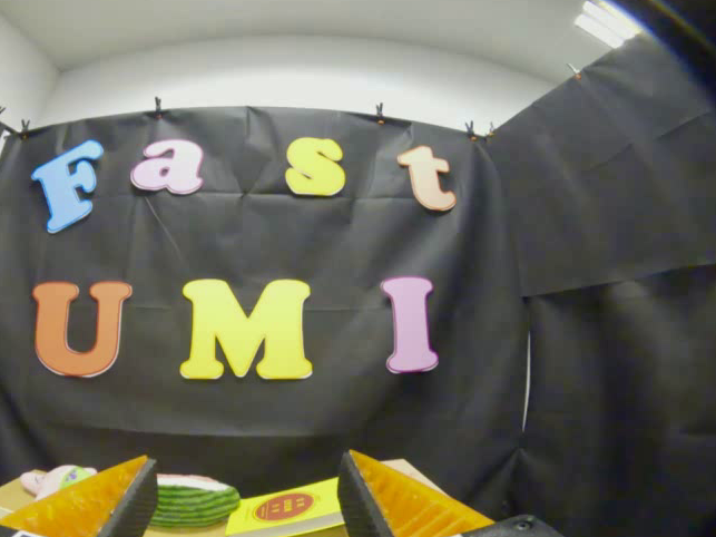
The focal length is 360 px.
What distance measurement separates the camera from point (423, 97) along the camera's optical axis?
134.8 cm

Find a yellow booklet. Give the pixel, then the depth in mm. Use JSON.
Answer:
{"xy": [287, 510], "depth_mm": 544}

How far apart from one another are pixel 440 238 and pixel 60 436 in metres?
1.285

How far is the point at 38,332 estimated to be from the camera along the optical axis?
68.6 centimetres

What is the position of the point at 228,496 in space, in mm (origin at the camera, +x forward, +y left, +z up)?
(565, 236, -542)

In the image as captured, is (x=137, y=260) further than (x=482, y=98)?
No

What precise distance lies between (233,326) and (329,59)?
1.339 metres

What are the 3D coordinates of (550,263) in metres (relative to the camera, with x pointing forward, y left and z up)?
(1.004, -0.616, 0.043)

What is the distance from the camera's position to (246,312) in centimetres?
88.5

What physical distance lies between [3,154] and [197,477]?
137.7 cm

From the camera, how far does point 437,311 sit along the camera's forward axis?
3.293 feet

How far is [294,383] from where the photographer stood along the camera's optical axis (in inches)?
33.73

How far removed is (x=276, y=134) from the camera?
3.503 feet

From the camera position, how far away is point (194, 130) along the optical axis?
1.005 metres

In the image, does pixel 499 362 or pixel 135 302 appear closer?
pixel 135 302

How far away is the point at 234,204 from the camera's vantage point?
0.961m

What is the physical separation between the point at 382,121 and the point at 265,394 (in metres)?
1.092

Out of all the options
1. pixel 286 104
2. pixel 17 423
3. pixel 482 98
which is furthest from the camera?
pixel 482 98
